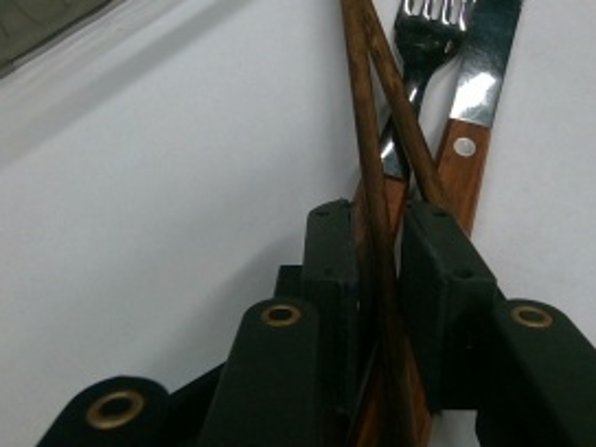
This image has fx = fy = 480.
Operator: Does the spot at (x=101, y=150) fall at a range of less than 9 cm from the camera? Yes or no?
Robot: no
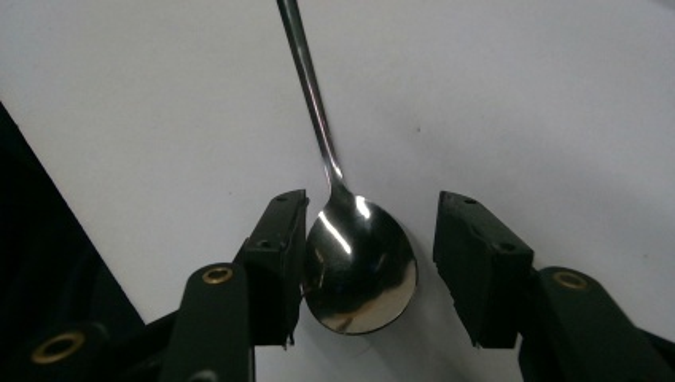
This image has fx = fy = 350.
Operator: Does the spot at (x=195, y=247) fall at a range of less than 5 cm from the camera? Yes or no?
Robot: no
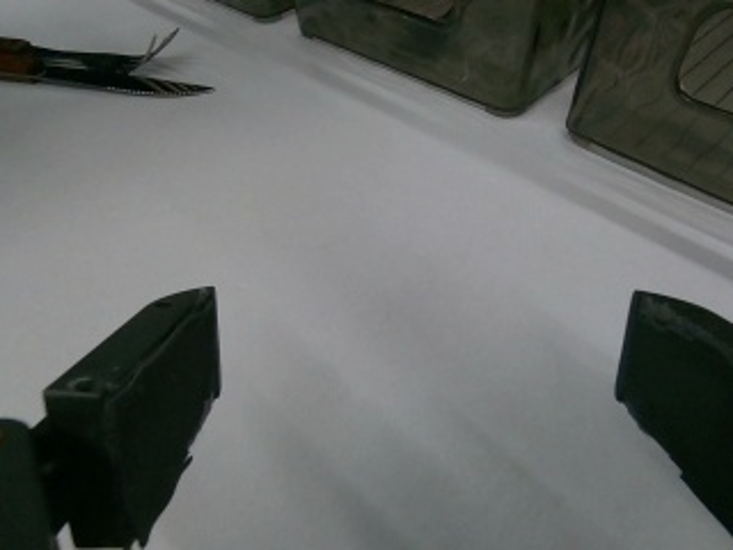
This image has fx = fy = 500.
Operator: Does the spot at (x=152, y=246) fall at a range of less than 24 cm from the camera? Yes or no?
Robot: yes
